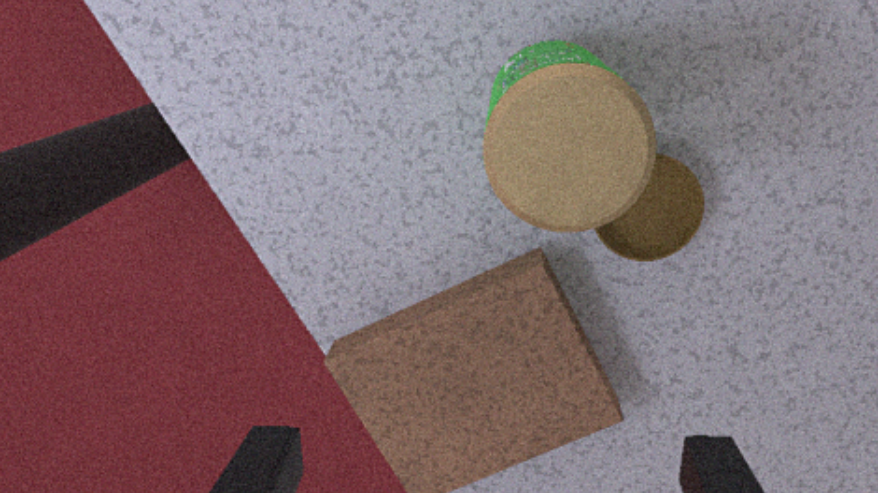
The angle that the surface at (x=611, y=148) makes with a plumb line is 90°.
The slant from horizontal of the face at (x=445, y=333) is 0°.
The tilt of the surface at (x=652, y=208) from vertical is 90°.
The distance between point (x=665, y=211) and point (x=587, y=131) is 0.149 metres.
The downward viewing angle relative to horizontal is 69°.
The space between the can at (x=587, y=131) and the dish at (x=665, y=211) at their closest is 0.013 metres.
